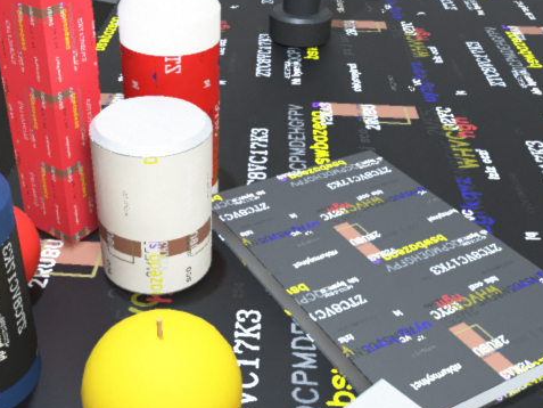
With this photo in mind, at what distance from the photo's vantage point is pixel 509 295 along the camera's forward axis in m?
0.44

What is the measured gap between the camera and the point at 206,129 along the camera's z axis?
1.346 feet

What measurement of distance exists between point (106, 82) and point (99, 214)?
0.32m

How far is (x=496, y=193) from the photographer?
1.881ft

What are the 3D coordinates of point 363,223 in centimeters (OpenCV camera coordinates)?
(6.4, 1.4, 49.6)

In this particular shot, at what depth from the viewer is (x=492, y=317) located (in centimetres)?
42.4

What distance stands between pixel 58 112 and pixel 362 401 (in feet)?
0.83

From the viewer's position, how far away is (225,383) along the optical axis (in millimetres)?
318

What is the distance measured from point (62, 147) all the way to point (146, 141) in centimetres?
8.3

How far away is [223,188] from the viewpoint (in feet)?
1.83

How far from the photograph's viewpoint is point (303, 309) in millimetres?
420

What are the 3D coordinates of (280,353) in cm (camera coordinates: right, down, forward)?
(0.5, 8.8, 41.2)

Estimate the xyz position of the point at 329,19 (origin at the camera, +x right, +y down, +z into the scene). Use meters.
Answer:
(0.066, -0.212, 0.811)

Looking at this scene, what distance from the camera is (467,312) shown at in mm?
426

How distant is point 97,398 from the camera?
308 millimetres

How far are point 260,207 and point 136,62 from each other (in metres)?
0.14
